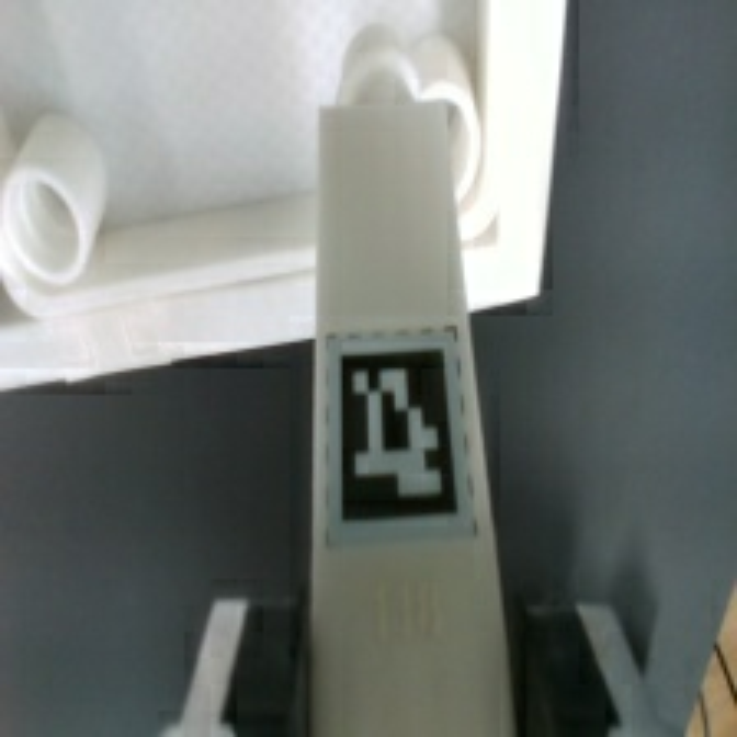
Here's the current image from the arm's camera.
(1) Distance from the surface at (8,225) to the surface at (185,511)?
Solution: The distance separating the surface at (185,511) and the surface at (8,225) is roughly 146 mm.
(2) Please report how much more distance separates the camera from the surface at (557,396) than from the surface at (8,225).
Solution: Behind the surface at (8,225), at a greater camera distance, sits the surface at (557,396), by 92 mm.
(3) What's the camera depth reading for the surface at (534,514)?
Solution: The surface at (534,514) has a depth from the camera of 344 mm.
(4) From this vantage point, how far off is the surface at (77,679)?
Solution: Relative to the camera, the surface at (77,679) sits at a depth of 393 mm.
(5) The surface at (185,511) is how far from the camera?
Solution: The surface at (185,511) lies at roughly 327 mm from the camera.
